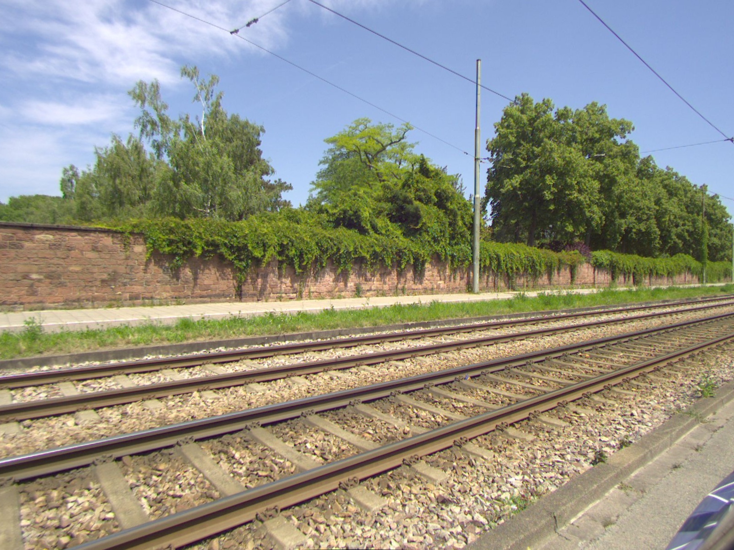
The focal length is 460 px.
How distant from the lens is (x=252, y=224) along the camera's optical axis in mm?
15168

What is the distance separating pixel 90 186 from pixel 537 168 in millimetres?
48196

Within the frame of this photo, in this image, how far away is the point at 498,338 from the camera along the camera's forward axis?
9970 millimetres

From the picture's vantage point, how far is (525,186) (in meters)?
37.5

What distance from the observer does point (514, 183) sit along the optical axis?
36751 millimetres

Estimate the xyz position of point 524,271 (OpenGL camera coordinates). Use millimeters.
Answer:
(9621, 193, -28050)

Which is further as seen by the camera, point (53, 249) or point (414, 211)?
point (414, 211)

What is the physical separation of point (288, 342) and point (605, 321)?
970 centimetres

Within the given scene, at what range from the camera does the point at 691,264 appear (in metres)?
55.9

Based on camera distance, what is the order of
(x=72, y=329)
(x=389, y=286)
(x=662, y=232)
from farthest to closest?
1. (x=662, y=232)
2. (x=389, y=286)
3. (x=72, y=329)

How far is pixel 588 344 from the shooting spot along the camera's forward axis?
9.34m

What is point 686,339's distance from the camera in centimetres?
1099

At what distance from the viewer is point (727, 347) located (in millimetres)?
9626

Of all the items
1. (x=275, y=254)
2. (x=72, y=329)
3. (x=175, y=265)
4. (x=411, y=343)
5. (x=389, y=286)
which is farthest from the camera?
(x=389, y=286)

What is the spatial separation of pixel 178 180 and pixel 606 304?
79.3 ft

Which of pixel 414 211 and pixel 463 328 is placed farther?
pixel 414 211

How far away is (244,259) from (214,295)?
1462 mm

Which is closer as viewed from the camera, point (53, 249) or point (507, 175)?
point (53, 249)

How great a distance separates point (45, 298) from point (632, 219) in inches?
2162

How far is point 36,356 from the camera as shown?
21.1ft

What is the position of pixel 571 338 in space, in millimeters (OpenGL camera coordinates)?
(4749, -1423, -10722)

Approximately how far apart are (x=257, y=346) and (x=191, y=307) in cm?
528

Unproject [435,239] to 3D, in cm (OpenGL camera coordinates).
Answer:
(319, 164, -2155)
